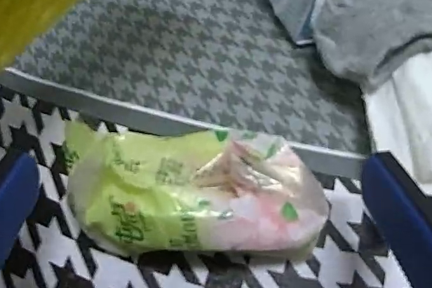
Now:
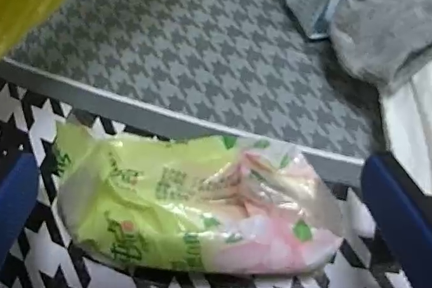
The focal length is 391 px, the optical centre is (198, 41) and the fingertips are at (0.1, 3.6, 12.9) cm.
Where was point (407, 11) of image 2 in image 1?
[386, 13]
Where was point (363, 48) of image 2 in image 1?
[345, 49]
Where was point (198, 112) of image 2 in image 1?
[194, 114]
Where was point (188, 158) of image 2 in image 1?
[184, 150]
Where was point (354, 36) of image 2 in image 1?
[336, 39]
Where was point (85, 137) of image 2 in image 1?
[90, 133]
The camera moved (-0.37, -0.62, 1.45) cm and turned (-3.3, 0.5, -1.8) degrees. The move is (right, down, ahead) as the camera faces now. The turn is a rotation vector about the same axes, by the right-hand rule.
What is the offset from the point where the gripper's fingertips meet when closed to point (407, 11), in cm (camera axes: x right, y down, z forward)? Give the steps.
Same point in image 1: (386, 13)
Lens distortion: too large to triangulate
Estimated depth ≈ 14.0 cm
Right of the camera ≈ 8.3 cm
Down from the camera ≈ -1.2 cm
Offset = (right, down, depth) - fingertips = (8.3, -1.2, 14.0) - (0.1, 3.6, 12.9) = (8.2, -4.8, 1.1) cm
Between the fingers? no
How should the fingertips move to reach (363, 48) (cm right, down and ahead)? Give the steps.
Same point in image 1: (345, 49)
Lens distortion: too large to triangulate
Estimated depth ≈ 14.1 cm
Right of the camera ≈ 6.3 cm
Down from the camera ≈ 0.3 cm
Offset = (right, down, depth) - fingertips = (6.3, 0.3, 14.1) - (0.1, 3.6, 12.9) = (6.2, -3.3, 1.2) cm
Between the fingers? no
